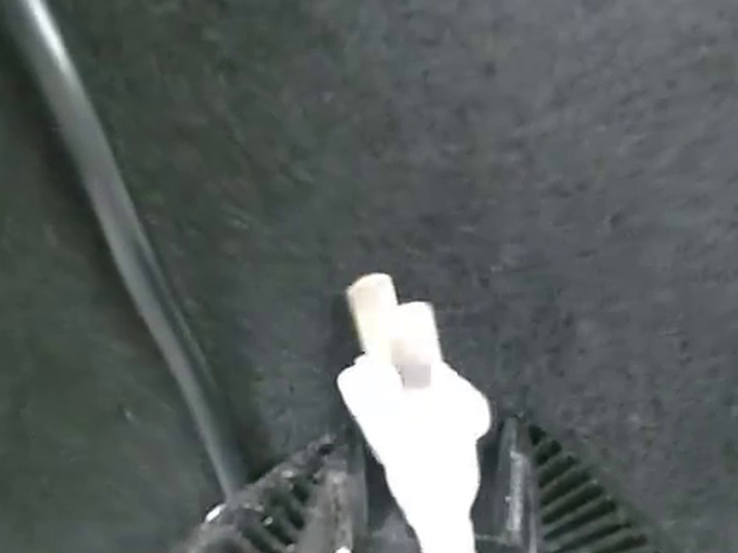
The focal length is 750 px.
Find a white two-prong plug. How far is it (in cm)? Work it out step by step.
Pixel: (418, 430)
Opposite edges: (374, 455), (485, 400)
Size in pixels = sqrt((485 - 374)^2 + (455 - 400)^2) = 124 px
Physical size: about 1.9 cm
Distance from the camera = focal length * physical size / size in pixels = 750 * 1.9 / 124 = 11.5 cm
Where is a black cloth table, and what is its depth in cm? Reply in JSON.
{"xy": [728, 185], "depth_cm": 10.9}
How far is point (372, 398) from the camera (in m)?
0.112
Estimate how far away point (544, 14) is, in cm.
9.9
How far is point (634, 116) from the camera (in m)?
0.105
